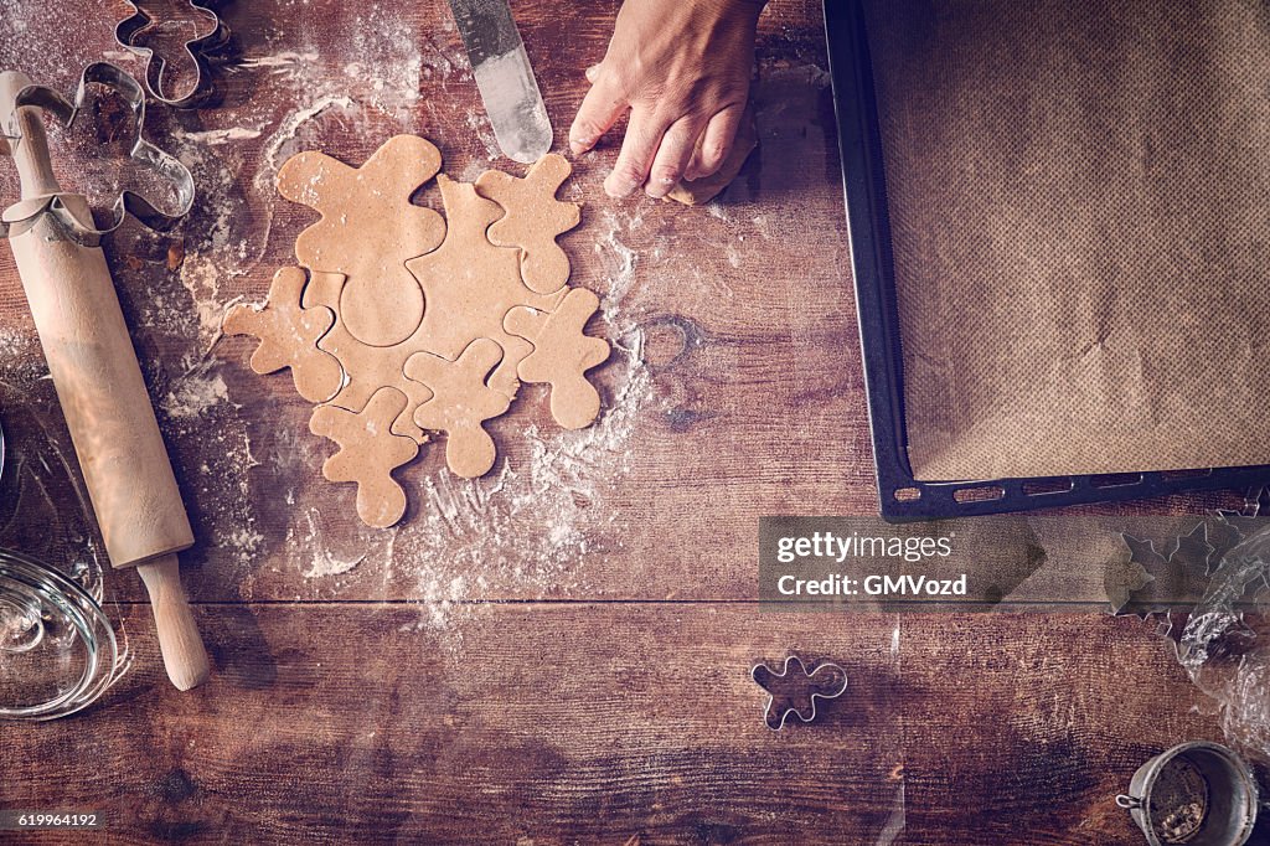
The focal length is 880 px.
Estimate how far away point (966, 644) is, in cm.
56.4
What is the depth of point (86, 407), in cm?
53.9
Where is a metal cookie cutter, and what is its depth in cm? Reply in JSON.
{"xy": [796, 689], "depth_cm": 56.6}
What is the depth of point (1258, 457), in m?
0.491
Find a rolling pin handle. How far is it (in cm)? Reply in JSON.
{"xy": [174, 624], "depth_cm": 55.2}
